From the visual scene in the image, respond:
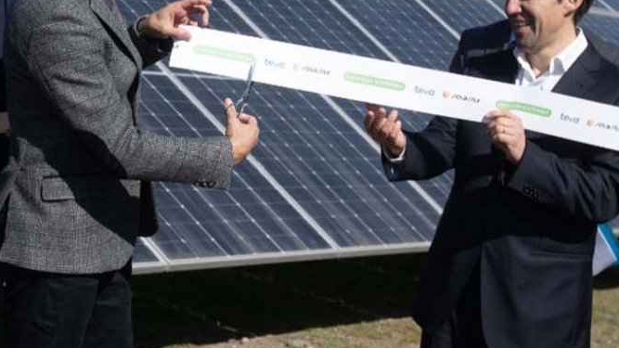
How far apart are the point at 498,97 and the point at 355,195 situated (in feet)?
11.3

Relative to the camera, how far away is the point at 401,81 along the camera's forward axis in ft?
16.7

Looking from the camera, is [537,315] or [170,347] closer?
[537,315]

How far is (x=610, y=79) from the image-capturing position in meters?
4.99

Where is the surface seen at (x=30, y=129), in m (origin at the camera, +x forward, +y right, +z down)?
(4.35, -0.78, -0.12)

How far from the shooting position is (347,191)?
8364 millimetres

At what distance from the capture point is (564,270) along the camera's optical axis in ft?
16.4

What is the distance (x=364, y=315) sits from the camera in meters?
9.96

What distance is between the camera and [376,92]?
5.08m

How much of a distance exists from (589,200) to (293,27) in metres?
4.64

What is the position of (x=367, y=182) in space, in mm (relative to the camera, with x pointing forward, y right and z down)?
(8594, 308, 44)

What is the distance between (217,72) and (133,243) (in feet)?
2.01

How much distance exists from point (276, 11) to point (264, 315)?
6.03ft

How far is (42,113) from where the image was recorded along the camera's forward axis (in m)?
4.34

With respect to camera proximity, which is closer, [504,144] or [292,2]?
[504,144]

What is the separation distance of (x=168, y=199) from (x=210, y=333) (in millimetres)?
1834

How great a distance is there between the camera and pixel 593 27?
41.8 ft

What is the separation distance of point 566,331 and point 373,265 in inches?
259

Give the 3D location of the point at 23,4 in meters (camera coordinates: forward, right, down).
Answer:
(4.27, -0.79, -0.47)

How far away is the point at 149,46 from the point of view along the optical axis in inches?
189

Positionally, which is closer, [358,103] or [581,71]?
[581,71]
